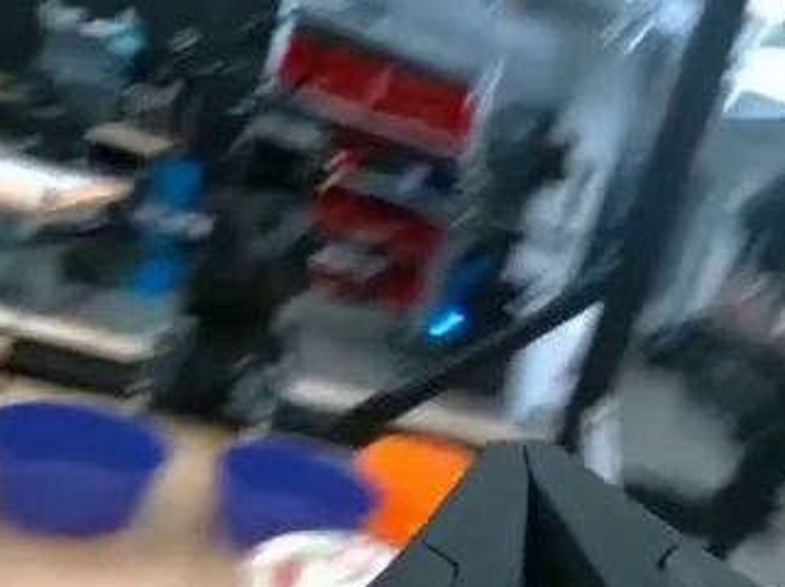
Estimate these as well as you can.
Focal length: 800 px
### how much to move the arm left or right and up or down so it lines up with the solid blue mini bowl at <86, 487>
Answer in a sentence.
The planar move that aligns the end effector with the solid blue mini bowl at <86, 487> is 23.3 cm to the left and 18.7 cm down.

